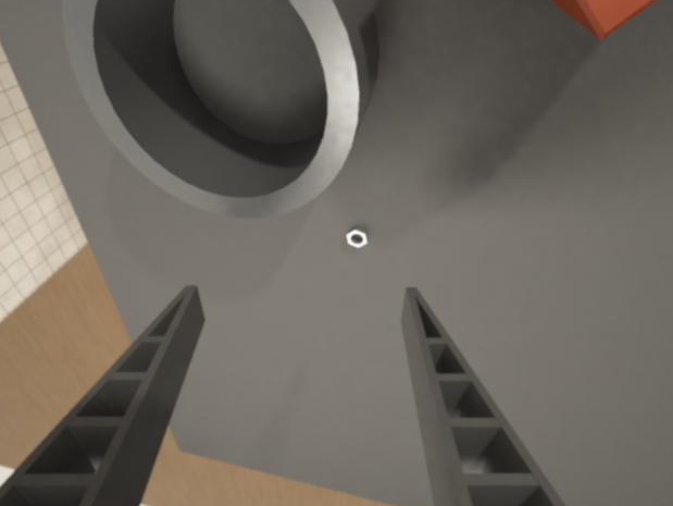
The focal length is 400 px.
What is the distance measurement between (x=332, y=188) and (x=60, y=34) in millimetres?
136

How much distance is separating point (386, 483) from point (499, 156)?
0.364 m

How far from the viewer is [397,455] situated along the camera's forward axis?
0.359 m

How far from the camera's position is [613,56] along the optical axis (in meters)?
0.137

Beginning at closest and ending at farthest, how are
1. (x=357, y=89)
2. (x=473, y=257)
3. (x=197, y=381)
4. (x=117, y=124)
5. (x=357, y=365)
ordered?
(x=357, y=89) < (x=117, y=124) < (x=473, y=257) < (x=357, y=365) < (x=197, y=381)

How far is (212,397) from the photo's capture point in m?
0.362

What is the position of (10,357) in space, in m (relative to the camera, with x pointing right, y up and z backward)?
(-1.852, -0.593, -2.266)

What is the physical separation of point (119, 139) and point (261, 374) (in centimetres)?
22.4

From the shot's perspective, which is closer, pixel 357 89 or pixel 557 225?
pixel 357 89

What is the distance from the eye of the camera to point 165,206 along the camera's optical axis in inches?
8.85

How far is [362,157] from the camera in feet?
0.593

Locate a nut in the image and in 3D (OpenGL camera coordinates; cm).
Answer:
(354, 239), at (1.0, 0.7, -20.9)

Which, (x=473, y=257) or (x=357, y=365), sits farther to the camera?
(x=357, y=365)

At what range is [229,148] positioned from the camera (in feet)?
0.573

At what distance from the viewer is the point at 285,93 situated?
169 millimetres

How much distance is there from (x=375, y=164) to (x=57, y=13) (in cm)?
14.9

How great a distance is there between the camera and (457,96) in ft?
0.511

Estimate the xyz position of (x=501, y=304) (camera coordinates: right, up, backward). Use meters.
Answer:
(0.092, -0.028, -0.219)
